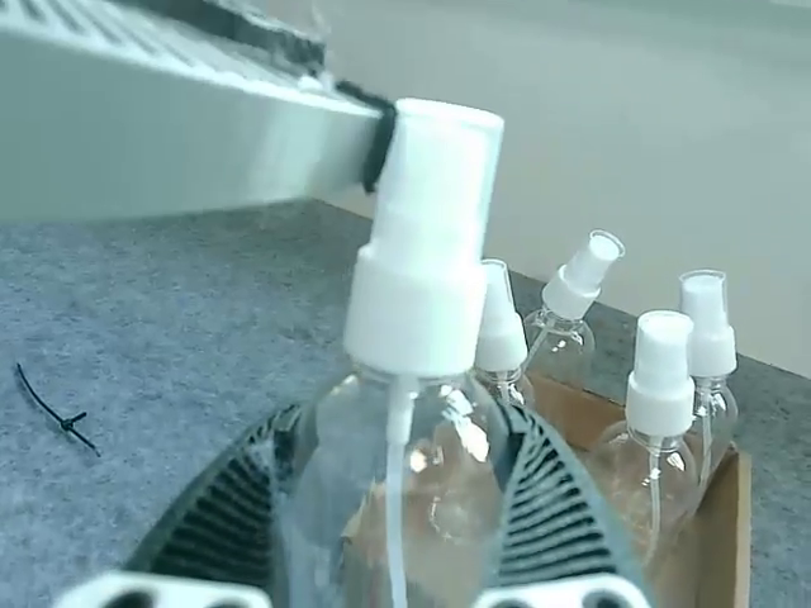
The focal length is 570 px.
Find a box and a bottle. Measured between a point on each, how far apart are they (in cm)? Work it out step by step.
Box: pixel (705, 573), depth ≈ 26.1 cm
Bottle: pixel (640, 462), depth ≈ 21.2 cm
Difference in the image plane ≈ 8.0 cm
Depth difference = 26.1 - 21.2 = 4.9 cm
Distance = sqrt(difference in the image plane^2 + depth difference^2) = sqrt(8.0^2 + 4.9^2) = 9.4 cm
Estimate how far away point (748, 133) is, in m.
0.39
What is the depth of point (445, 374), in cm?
9.8
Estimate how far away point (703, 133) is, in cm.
40.1
